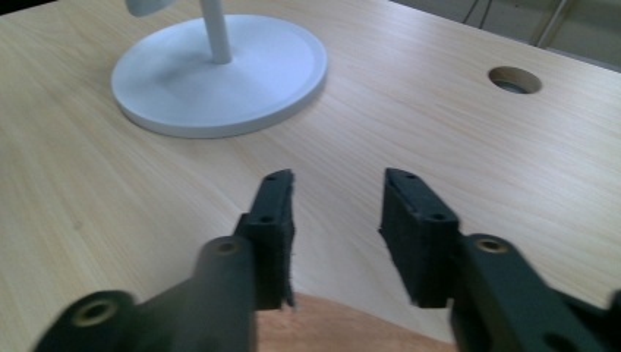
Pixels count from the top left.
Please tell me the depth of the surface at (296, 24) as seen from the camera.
Roughly 397mm.

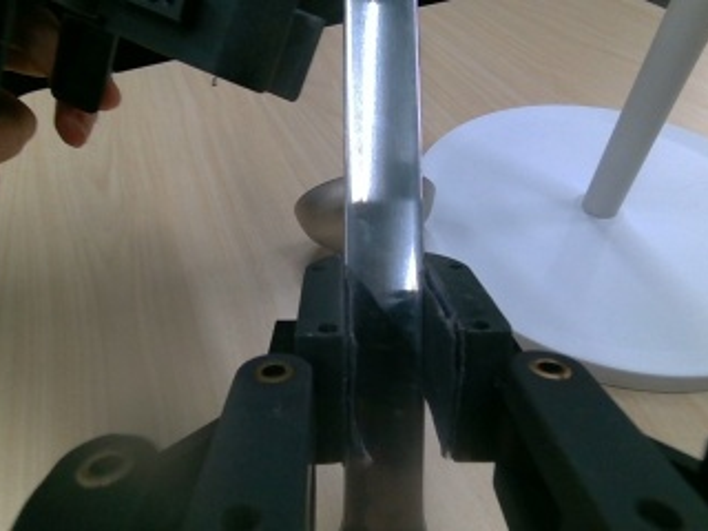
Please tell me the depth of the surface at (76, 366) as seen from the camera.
Roughly 221mm.

